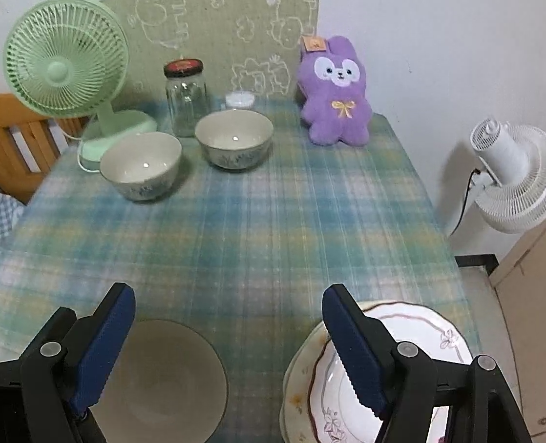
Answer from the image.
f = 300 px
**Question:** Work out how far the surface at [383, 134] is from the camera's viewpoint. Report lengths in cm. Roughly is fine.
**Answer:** It's roughly 59 centimetres from the lens.

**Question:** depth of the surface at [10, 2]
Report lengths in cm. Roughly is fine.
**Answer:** 34 centimetres or so.

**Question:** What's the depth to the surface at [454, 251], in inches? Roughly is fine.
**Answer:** The depth is 46 inches.

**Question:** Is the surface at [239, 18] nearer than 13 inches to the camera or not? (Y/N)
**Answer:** N.

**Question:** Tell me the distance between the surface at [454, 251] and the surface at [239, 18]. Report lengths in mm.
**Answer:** 1222 millimetres or so.

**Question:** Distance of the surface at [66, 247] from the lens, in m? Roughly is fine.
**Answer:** Its depth is about 0.36 metres.

